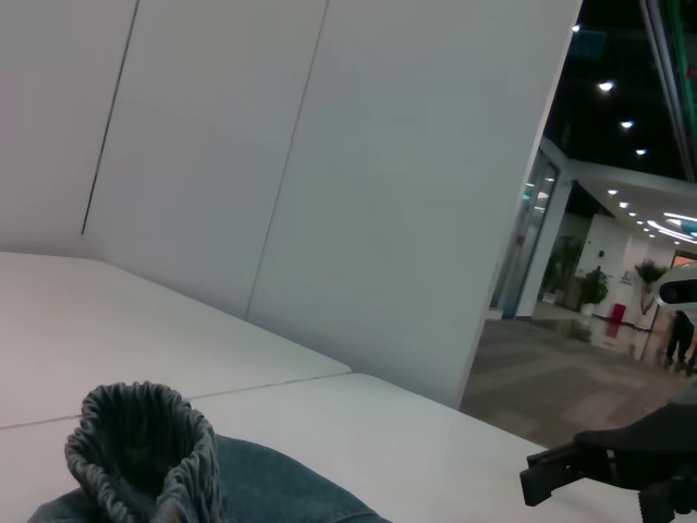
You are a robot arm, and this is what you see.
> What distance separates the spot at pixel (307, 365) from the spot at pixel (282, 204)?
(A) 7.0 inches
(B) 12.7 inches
B
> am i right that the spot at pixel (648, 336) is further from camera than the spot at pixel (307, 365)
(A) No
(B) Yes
B
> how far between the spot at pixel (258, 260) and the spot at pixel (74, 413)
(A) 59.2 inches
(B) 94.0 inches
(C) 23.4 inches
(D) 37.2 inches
C
